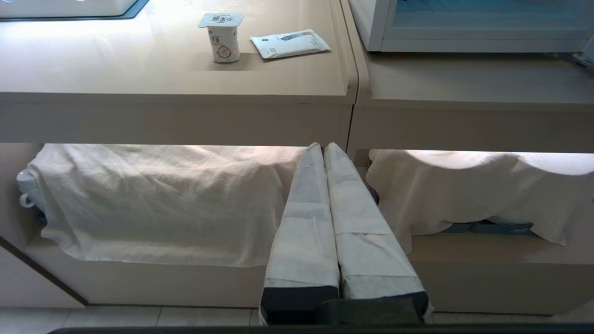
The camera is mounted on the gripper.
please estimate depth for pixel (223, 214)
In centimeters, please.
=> 77.2
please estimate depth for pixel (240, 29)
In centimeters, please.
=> 59.8
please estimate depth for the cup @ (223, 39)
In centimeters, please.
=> 46.8
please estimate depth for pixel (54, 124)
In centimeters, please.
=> 47.5
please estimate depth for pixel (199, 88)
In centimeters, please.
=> 44.1
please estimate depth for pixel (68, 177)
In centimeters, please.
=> 76.5
